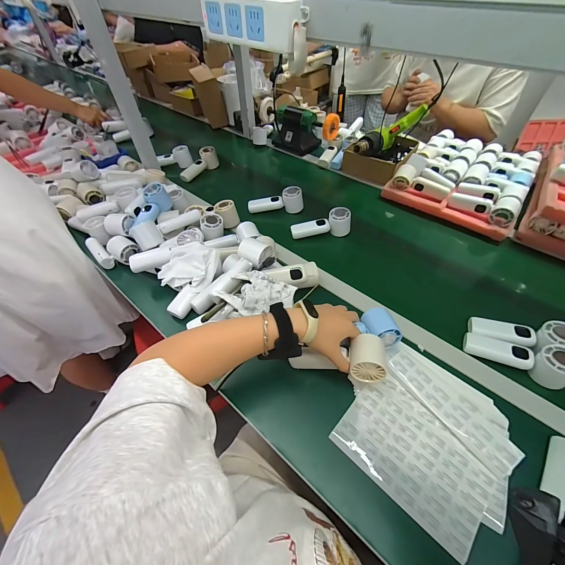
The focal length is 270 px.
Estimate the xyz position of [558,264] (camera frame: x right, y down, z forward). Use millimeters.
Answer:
(652, -42, 634)

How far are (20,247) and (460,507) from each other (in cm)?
84.8

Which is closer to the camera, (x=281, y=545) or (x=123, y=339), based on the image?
(x=281, y=545)

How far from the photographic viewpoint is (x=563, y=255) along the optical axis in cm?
63.7

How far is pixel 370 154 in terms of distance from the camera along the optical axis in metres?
0.792

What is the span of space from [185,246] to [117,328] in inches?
14.07

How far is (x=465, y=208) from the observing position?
2.316 feet

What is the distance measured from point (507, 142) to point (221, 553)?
8.848ft

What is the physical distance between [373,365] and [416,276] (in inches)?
11.90

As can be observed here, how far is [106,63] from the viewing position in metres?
0.649

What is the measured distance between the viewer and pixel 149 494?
0.180 m

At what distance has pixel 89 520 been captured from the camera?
158 mm

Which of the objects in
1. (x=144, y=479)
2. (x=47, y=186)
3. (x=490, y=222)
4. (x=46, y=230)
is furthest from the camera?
(x=47, y=186)

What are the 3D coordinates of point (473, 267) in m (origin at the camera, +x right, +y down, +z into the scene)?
(0.551, -0.044, 0.774)

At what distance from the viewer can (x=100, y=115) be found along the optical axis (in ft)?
3.480

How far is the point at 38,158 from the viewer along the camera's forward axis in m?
0.860

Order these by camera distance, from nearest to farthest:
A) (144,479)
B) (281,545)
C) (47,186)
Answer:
(144,479)
(281,545)
(47,186)

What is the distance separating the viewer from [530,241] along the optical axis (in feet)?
2.143

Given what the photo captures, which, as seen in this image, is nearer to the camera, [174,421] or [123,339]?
[174,421]

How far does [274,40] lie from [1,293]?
2.204ft

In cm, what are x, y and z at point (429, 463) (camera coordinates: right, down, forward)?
(20.7, 25.5, 37.7)

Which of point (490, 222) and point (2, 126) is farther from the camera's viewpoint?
point (2, 126)

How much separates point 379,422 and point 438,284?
0.323m
